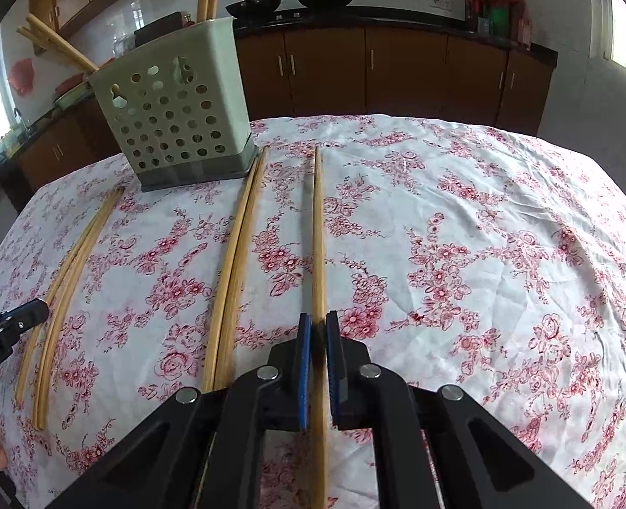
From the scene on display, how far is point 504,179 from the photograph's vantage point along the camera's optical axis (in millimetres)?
209

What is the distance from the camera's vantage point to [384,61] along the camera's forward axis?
1.003 metres

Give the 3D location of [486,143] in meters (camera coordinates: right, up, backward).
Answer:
(0.218, 0.140, -0.258)

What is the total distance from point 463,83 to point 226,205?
4.806 feet

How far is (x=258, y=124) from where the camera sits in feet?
1.001

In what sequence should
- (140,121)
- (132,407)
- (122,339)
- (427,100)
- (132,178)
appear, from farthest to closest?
(427,100)
(132,178)
(140,121)
(122,339)
(132,407)

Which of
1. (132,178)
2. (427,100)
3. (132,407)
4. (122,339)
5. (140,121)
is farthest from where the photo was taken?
(427,100)

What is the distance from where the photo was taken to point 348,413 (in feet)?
0.205

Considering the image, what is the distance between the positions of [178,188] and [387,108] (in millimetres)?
1312

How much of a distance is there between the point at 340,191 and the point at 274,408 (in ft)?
0.558

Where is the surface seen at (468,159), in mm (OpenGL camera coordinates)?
(164, 101, -233)

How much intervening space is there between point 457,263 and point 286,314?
0.359ft

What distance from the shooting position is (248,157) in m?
0.232

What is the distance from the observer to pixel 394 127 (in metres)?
0.279

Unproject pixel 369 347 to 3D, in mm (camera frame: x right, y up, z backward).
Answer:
(28, -46, -123)

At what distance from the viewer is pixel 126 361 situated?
0.401 feet

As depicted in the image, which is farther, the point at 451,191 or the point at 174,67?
the point at 451,191

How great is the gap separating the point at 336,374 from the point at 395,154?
0.736 feet

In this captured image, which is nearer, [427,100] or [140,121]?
[140,121]

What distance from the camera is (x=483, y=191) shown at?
19.7 cm

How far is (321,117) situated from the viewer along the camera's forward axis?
0.302 m

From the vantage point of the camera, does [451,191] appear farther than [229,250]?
Yes

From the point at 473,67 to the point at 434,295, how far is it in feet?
4.860
